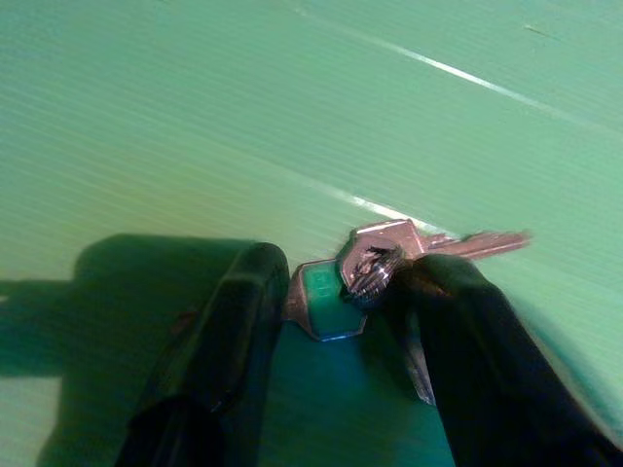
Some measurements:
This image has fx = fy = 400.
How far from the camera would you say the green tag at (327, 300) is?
It's 4.0 in away.

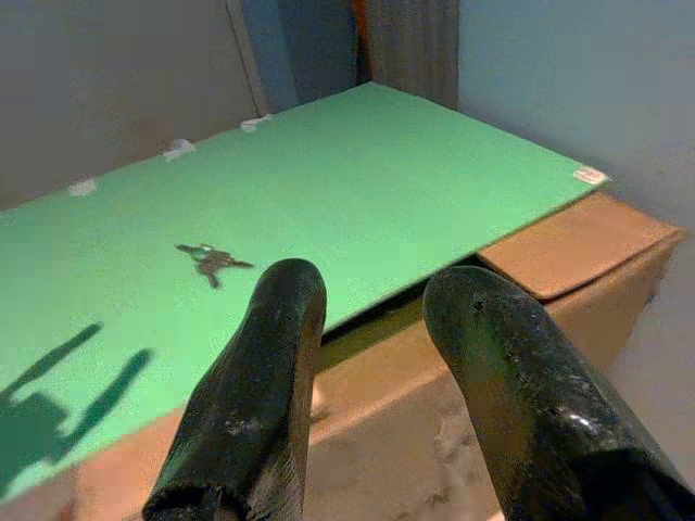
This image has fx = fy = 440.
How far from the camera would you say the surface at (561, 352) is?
It's 2.6 in away.

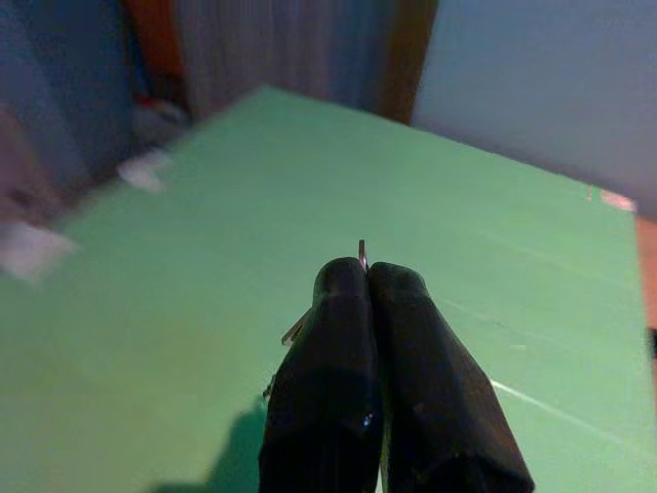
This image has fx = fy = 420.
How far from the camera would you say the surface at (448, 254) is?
It's 12.7 in away.

